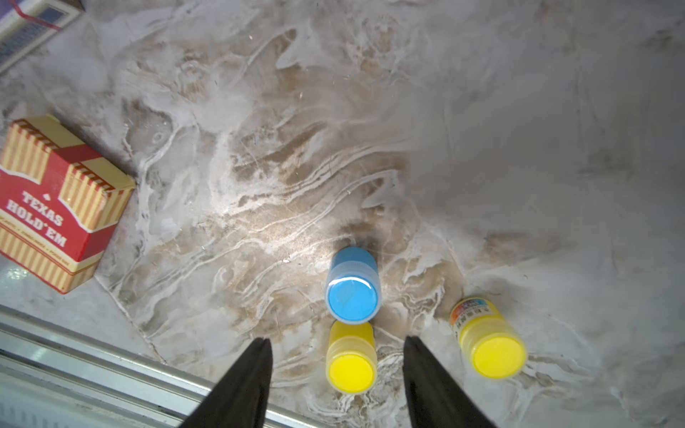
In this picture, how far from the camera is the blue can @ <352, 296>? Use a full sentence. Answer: From the look of it, the blue can @ <352, 296> is 5.5 in from the camera.
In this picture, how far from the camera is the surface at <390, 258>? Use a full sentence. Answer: From the look of it, the surface at <390, 258> is 6.6 in from the camera.
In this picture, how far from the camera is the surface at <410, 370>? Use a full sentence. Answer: From the look of it, the surface at <410, 370> is 3.5 in from the camera.
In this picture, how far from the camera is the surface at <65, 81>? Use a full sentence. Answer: From the look of it, the surface at <65, 81> is 6.0 in from the camera.
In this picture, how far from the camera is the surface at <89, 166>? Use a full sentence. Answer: From the look of it, the surface at <89, 166> is 5.9 in from the camera.
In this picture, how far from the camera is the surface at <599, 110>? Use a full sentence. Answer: From the look of it, the surface at <599, 110> is 5.3 in from the camera.
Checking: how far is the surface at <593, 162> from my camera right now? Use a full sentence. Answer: The distance from the camera to the surface at <593, 162> is 5.6 in.
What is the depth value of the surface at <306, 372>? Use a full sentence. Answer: The depth of the surface at <306, 372> is 7.8 in.
